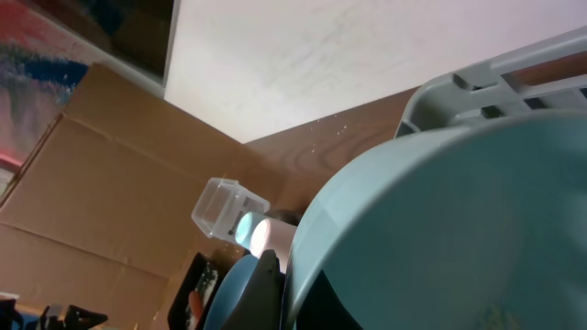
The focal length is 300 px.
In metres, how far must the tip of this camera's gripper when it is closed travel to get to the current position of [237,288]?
0.51

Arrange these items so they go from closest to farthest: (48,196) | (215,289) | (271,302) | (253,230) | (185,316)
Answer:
(271,302) → (253,230) → (215,289) → (185,316) → (48,196)

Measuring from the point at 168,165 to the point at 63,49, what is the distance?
52.6cm

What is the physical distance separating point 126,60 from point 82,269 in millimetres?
772

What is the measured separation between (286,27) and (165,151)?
87.0cm

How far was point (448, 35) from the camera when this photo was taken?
33.4cm

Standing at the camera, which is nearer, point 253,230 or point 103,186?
point 253,230

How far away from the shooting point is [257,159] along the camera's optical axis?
971mm

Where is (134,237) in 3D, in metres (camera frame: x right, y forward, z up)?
(-0.583, 1.103, -0.277)

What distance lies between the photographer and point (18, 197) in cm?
96.8

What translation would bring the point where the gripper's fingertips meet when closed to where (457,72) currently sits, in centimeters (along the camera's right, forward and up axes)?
(13.0, 13.6, 10.6)

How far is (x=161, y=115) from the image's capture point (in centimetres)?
115.2

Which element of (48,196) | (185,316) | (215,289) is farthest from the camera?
(48,196)

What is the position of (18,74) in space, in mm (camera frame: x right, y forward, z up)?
(-898, 974, 294)

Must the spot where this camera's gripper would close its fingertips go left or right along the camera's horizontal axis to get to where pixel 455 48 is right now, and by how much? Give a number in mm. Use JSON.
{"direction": "right", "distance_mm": 192}

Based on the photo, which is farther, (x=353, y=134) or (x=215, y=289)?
(x=215, y=289)

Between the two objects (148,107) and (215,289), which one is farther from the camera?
(148,107)

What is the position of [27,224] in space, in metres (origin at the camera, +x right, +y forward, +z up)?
(-0.870, 0.976, -0.200)

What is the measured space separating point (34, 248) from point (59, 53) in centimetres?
66.8

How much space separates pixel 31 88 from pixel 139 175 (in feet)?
1.45

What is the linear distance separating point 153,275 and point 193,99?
0.68 m

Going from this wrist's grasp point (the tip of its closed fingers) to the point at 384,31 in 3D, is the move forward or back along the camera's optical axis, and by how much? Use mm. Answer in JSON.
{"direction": "forward", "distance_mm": 275}

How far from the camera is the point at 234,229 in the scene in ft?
2.09

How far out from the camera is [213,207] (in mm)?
918

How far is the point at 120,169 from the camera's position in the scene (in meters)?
1.09

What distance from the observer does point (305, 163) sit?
0.64 meters

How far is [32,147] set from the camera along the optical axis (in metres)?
0.98
